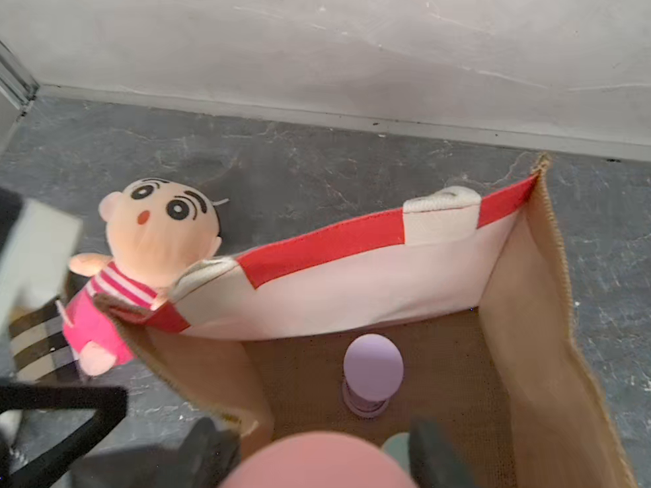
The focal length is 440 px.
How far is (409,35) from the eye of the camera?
0.431 metres

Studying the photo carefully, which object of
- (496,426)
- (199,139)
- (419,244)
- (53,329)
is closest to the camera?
(419,244)

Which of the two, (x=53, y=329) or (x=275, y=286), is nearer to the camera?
(x=275, y=286)

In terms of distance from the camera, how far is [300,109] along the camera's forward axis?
1.835ft

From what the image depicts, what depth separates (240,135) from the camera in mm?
554

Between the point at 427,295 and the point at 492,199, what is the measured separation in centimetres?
14.1

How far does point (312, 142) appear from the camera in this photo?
1.765 ft

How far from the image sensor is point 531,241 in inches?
9.17

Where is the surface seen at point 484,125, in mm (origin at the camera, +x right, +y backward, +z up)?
(187, -509, 131)

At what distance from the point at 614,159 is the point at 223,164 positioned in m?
0.451

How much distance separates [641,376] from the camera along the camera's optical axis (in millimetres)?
410

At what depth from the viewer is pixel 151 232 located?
1.354 ft

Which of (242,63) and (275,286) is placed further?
(242,63)

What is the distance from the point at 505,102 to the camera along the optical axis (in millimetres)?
474

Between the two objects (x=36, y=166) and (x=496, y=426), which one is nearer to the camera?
(x=496, y=426)

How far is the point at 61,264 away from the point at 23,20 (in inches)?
22.60

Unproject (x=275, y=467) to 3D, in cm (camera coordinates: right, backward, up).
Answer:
(-0.9, -8.2, -3.5)

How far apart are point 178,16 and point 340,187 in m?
0.260

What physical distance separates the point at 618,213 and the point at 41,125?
725 mm

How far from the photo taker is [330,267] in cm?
25.9

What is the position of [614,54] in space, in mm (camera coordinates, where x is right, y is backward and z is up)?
(270, -395, 165)

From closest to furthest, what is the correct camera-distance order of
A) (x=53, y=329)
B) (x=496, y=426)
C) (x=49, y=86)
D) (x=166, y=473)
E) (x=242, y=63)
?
(x=166, y=473) → (x=496, y=426) → (x=53, y=329) → (x=242, y=63) → (x=49, y=86)
